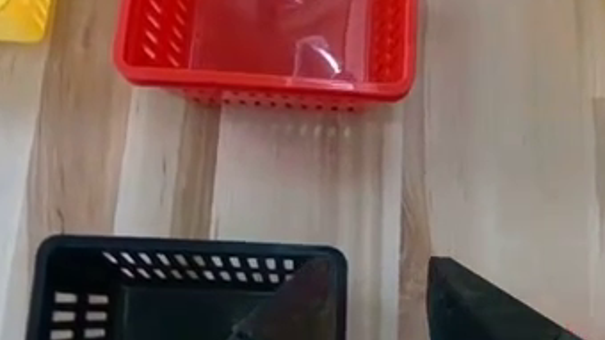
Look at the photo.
est. distance pixel (96, 150) to pixel (27, 47) (inches): 2.6
depth to pixel (120, 41) (inches): 8.8
viewer distance to pixel (27, 47) (inches): 11.7
camera range to pixel (198, 129) (inches): 11.2
sensor-to-pixel (96, 150) distance (inches): 11.1
pixel (570, 75) range from camera (inches): 11.3
depth at pixel (326, 47) (inches): 11.4
3D dist pixel (326, 47) to pixel (570, 75) (inches): 4.9
